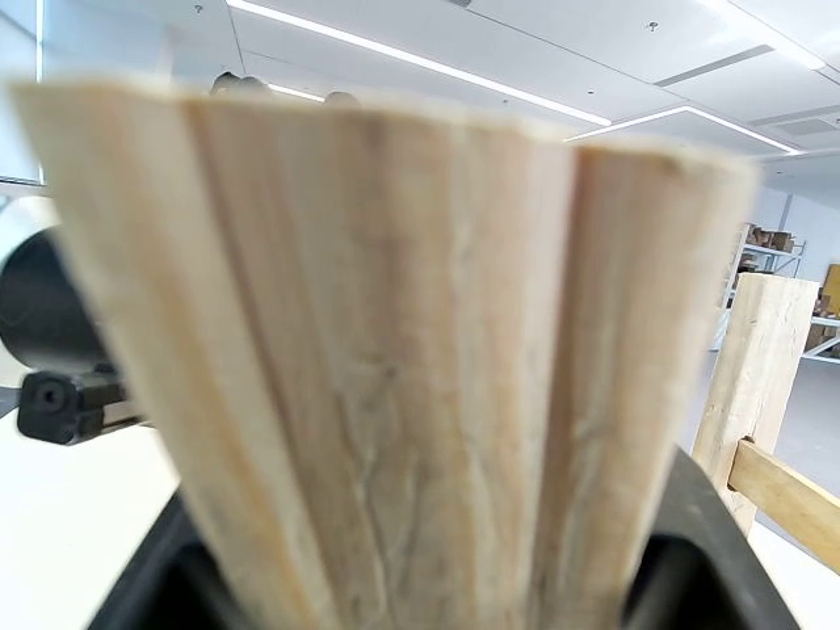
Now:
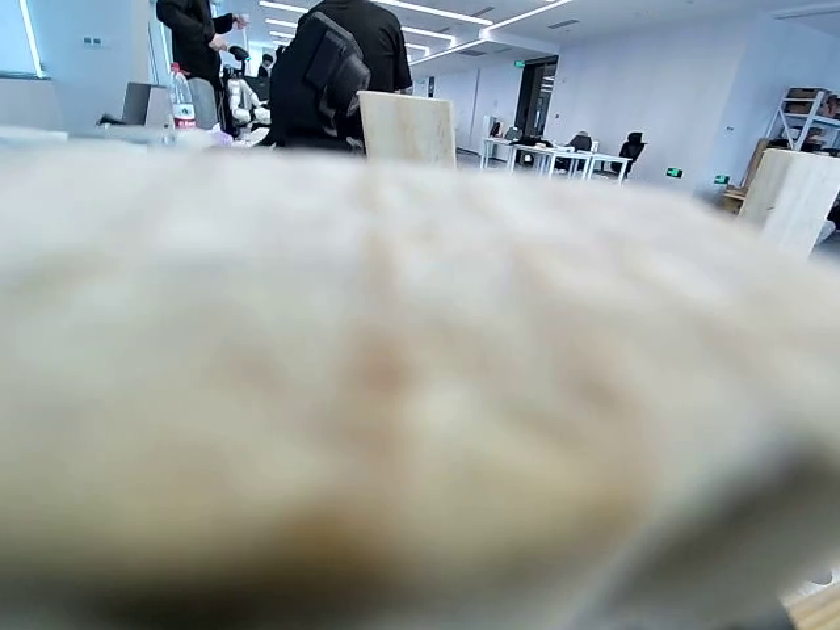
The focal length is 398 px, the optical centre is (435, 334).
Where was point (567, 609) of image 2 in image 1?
out of view
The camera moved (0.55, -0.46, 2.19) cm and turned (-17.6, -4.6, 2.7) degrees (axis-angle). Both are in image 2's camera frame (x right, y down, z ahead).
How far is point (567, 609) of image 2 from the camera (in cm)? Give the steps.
Match in image 1: out of view, so can't triangulate
Depth ≈ 6.2 cm
